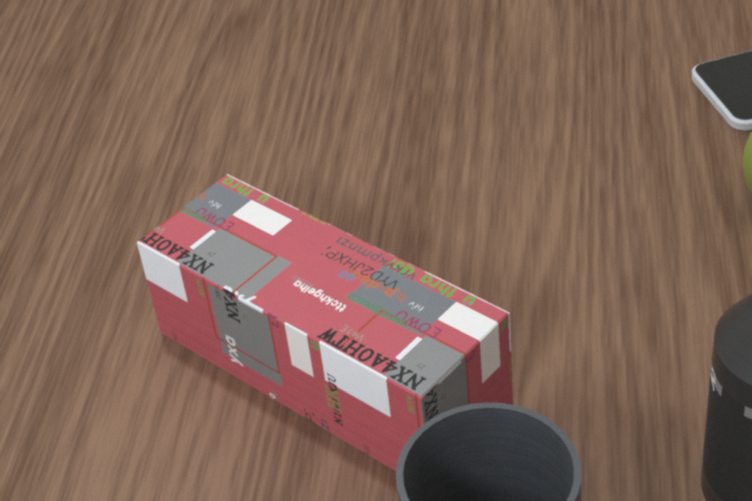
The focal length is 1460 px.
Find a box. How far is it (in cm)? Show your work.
Location: (323, 318)
Opposite edges: (284, 405), (364, 242)
Size in the image = sqrt((364 - 284)**2 + (405 - 242)**2) = 182 px
Actual size ~ 9.7 cm
Distance from the camera = focal length * actual size / size in the image = 1460 * 9.7 / 182 = 77.8 cm
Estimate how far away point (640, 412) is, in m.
0.76
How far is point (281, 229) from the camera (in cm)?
78.5
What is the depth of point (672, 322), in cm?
80.5
